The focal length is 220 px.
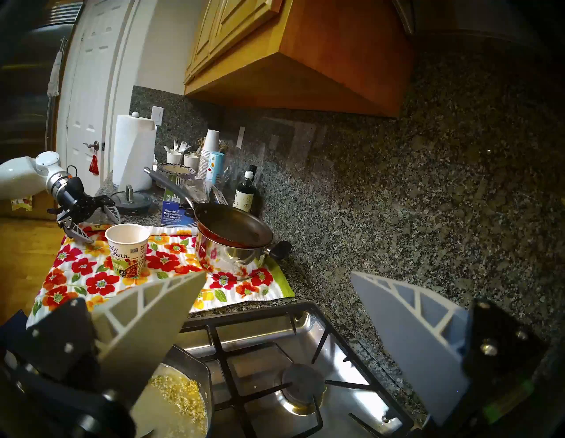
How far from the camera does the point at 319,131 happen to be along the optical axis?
59.8 centimetres

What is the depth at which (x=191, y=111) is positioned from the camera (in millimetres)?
1338

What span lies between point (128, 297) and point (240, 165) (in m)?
1.10

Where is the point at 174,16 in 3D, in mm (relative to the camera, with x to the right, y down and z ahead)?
(-646, -1244, 1066)

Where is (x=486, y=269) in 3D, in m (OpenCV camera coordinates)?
(0.302, 0.077, 0.259)

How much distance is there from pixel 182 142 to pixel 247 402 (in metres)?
1.47

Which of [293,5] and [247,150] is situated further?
[247,150]

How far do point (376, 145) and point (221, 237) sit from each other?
38.7cm

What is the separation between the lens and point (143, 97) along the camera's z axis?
3.880 feet

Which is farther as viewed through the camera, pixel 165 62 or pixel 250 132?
pixel 165 62

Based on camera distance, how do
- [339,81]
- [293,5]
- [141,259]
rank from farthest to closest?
[141,259] > [339,81] > [293,5]

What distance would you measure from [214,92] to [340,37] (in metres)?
0.68

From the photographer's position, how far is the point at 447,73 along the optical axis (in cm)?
30.4

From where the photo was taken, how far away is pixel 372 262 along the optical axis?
434 millimetres

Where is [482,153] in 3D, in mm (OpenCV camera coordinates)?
(306, -96, 268)

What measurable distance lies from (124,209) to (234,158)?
0.68 metres

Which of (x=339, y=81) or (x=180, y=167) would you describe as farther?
(x=180, y=167)

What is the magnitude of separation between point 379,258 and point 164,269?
478 millimetres

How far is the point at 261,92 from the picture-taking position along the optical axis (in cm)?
56.1

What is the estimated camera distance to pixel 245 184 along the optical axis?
800mm

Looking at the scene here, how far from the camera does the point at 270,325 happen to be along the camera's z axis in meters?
0.42

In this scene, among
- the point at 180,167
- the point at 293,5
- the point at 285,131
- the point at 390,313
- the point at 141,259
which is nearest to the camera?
the point at 390,313

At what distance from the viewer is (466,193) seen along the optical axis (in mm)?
291
